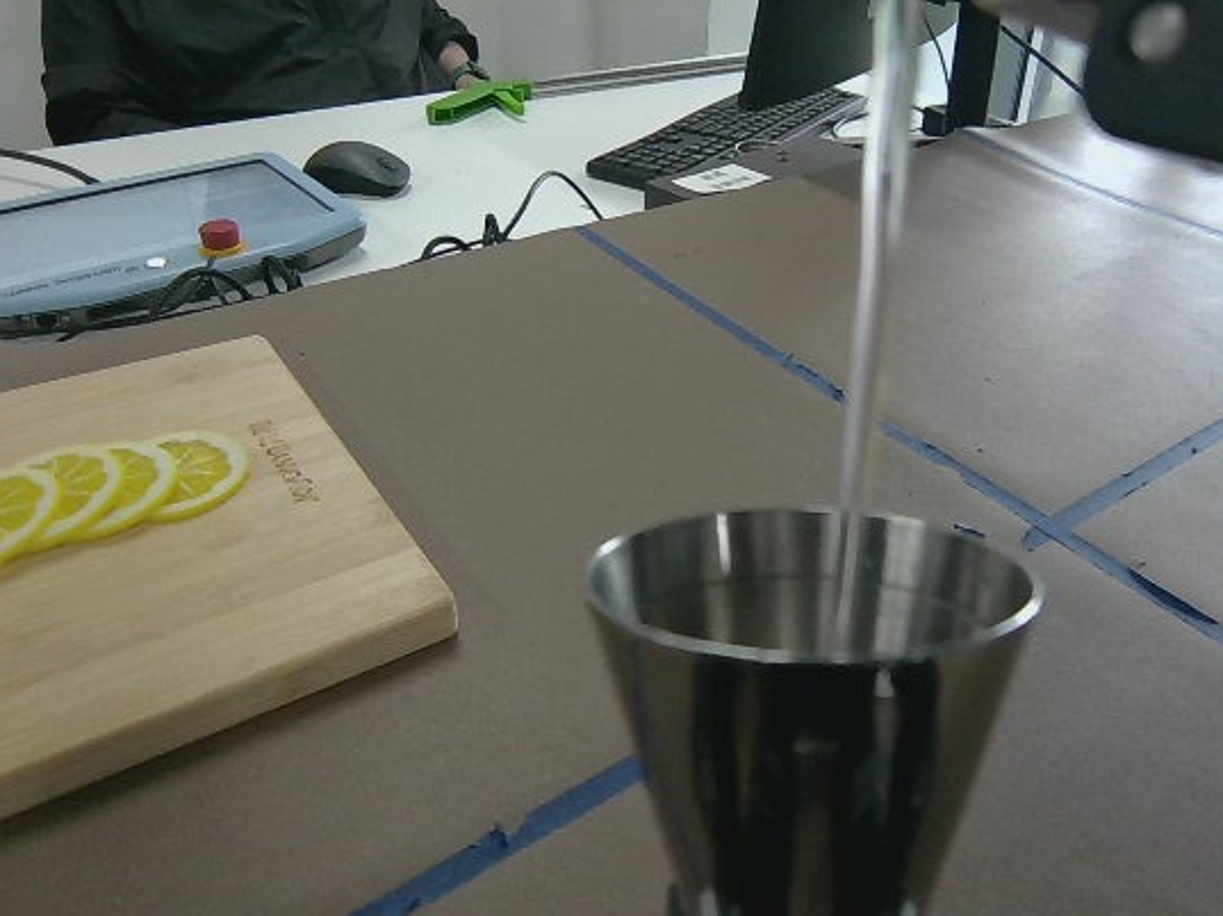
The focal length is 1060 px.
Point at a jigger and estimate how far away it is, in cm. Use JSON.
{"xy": [811, 734], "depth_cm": 11.5}
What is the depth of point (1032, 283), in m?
0.686
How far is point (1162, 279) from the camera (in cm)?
70.4
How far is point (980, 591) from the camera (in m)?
0.145
